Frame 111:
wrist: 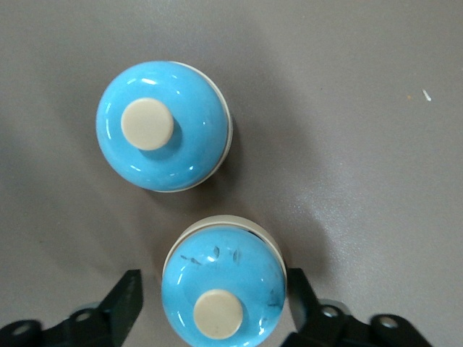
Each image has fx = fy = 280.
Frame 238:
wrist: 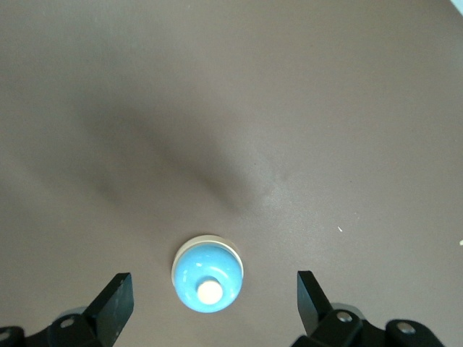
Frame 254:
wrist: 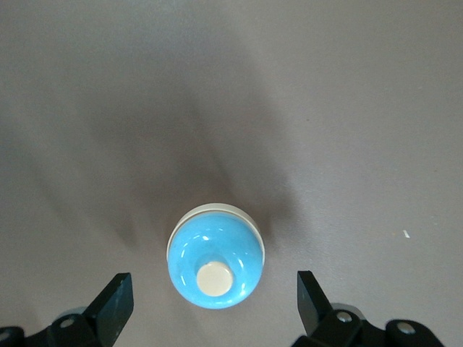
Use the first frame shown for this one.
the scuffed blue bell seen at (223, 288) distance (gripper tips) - 2.2 in
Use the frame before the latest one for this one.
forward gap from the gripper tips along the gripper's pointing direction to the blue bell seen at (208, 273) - 2.2 in
